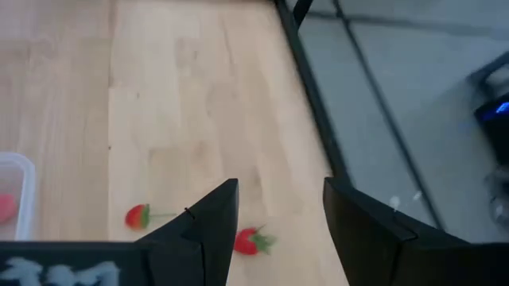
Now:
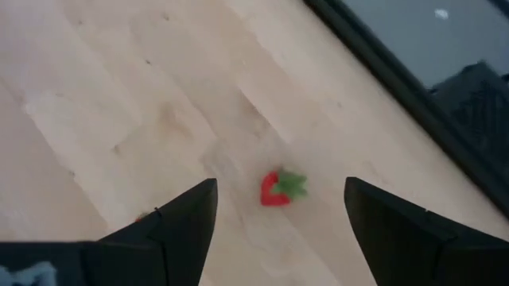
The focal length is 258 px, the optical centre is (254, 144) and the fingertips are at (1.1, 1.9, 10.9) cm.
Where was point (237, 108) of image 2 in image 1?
[248, 176]
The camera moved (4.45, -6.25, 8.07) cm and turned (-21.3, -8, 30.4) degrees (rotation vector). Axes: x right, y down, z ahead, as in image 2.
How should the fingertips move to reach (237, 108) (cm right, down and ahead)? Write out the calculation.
Same point in image 1: (248, 176)
Lens distortion: small
With the camera's turn undone = (248, 176) rotated by (21.3, 8, -30.4) degrees = (275, 72)
Parallax in x = 275 - 237 = 38 px
Pixels from centre = 275 - 254 = 21 px
Depth = (focal length × move right - pixels from centre × move ahead) / parallax = (258 × 4.45 - 21 × 8.07) / 38 = (1148.1 - 169.47) / 38 = 978.63 / 38 = 25.8 cm
Right of the camera = (x - centre x) × depth / focal length = (237 - 254) × 25.8 / 258 = -1.7 cm
Down from the camera = (y - centre y) × depth / focal length = (108 - 144) × 25.8 / 258 = -3.6 cm
From the fingertips = (right, down, depth) - fingertips = (-1.7, -3.6, 25.8) - (1.1, 1.9, 10.9) = (-2.8, -5.5, 14.9) cm
Would closing now pinch that exact spot? no
